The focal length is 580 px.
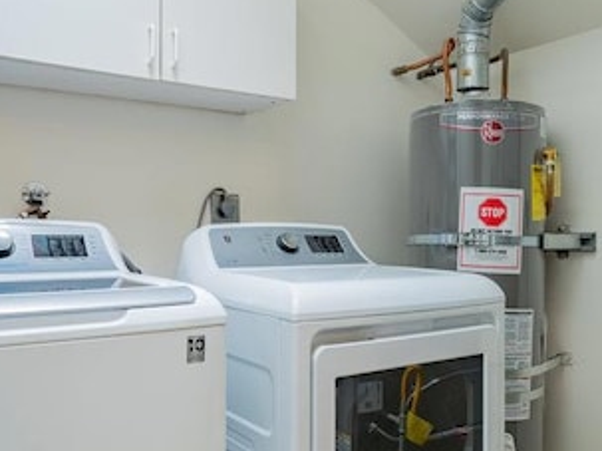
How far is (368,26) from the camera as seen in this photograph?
108 inches

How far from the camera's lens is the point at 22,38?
1.56 meters

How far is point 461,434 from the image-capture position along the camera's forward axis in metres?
1.65

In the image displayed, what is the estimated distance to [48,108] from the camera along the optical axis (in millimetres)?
1941

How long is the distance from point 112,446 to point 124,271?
580 mm

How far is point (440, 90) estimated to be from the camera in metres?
2.89

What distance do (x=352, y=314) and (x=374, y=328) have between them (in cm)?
10

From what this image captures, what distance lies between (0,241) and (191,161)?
0.91m

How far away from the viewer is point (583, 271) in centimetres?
245

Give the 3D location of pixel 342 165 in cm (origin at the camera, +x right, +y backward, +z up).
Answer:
(19, -265, 27)

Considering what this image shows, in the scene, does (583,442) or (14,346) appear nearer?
(14,346)

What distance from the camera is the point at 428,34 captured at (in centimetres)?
275

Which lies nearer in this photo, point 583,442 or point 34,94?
point 34,94

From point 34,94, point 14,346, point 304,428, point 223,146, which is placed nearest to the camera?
point 14,346

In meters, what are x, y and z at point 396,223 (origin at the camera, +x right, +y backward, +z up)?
(0.46, -2.79, 0.01)

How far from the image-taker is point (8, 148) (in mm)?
1873

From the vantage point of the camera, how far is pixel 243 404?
1.50 meters

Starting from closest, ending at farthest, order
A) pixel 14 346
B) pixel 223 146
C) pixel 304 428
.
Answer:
pixel 14 346
pixel 304 428
pixel 223 146

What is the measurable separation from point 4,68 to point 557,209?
2.18 metres

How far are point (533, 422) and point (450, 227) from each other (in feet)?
2.72

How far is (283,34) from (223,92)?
0.30 m

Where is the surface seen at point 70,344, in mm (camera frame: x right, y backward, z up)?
(-419, -1044, -218)

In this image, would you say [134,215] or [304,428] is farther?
[134,215]
